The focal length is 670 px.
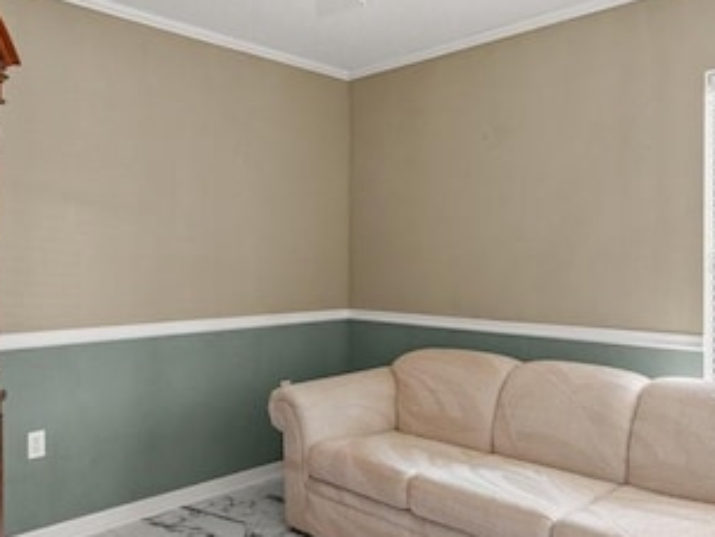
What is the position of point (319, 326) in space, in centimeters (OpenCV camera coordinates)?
(-23, 37, 428)

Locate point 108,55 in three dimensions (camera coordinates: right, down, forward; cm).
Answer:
(-120, -103, 330)

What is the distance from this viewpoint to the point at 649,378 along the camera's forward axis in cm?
289

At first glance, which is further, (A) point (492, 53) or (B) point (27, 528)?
(A) point (492, 53)

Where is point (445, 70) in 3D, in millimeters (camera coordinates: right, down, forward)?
(510, -1139, 3841)

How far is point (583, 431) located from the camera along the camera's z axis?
274cm

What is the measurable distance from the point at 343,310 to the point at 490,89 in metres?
1.69

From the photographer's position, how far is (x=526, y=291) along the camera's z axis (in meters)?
3.48

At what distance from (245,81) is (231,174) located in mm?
543

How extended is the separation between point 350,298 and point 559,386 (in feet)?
6.07

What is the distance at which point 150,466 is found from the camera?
11.4 ft

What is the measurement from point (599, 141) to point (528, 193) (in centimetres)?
46

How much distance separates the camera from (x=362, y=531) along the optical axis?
2.86 m

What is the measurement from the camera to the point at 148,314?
347 cm

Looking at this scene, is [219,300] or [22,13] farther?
[219,300]

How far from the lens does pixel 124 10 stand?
10.9ft

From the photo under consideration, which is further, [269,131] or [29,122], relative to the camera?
[269,131]

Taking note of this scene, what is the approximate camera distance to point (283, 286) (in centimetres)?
409

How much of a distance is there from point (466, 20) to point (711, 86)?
124 centimetres

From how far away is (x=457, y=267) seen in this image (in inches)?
150

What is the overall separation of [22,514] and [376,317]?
2162mm
